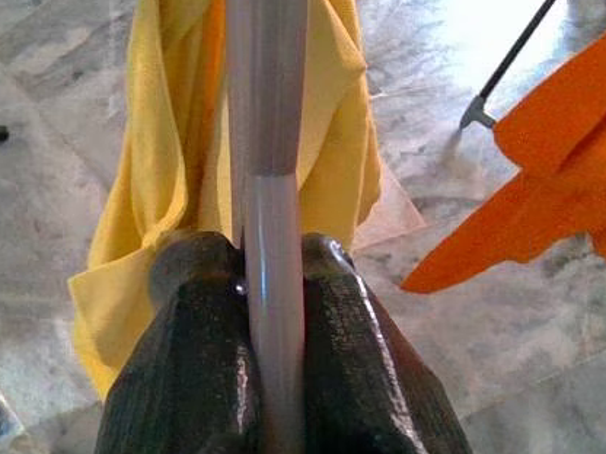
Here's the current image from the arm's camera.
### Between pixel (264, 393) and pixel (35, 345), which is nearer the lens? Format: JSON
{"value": "pixel (264, 393)"}

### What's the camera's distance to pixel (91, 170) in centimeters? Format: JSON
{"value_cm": 96}

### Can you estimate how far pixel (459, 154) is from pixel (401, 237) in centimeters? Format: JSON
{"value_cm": 24}

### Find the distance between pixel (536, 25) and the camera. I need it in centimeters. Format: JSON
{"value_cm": 108}

